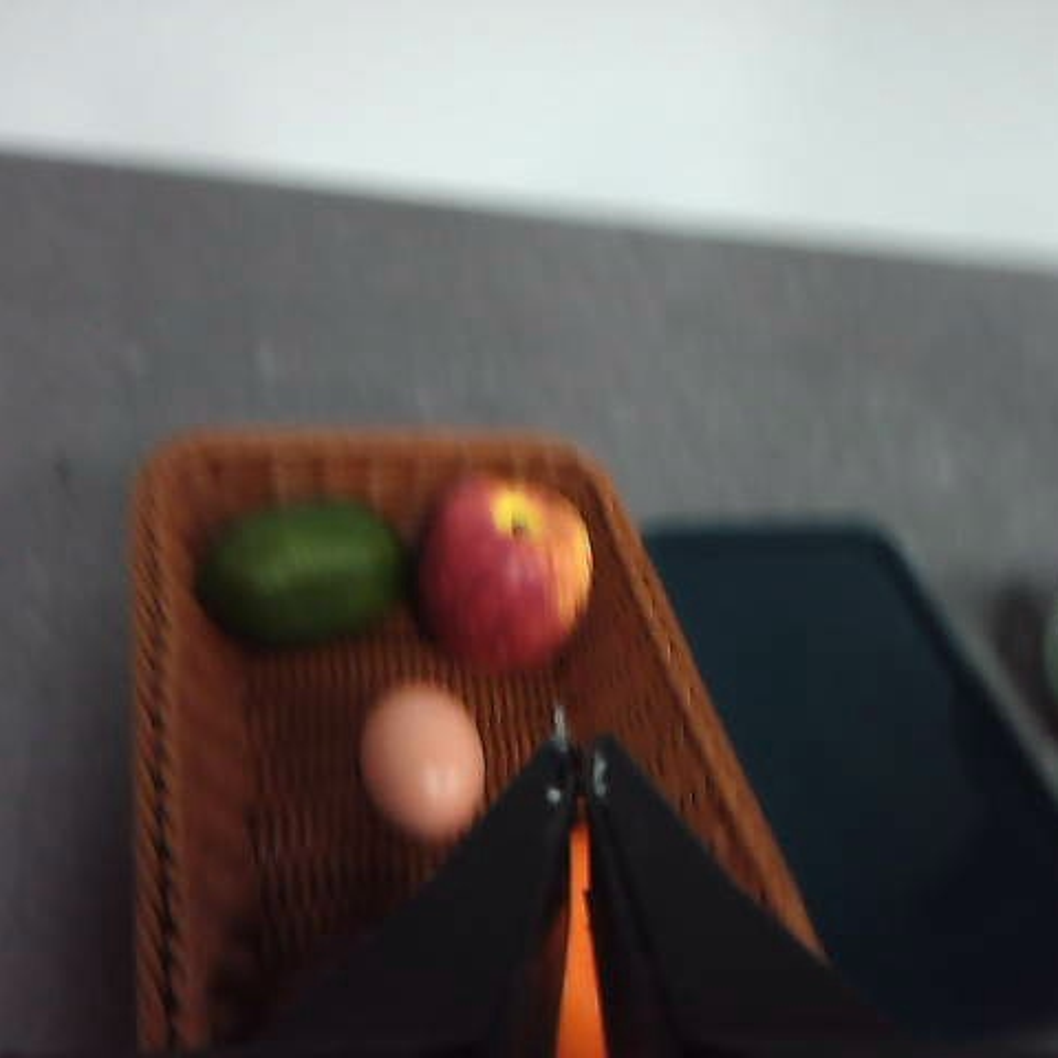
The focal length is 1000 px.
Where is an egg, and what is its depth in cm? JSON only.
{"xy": [422, 761], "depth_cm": 34.5}
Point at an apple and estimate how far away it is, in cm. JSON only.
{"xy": [505, 569], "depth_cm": 38.1}
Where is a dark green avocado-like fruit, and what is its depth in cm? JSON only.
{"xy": [300, 569], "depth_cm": 37.5}
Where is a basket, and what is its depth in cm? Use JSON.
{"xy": [188, 730], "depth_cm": 32.6}
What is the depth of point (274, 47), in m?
0.608
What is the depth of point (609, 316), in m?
0.668
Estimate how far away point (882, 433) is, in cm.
65.8
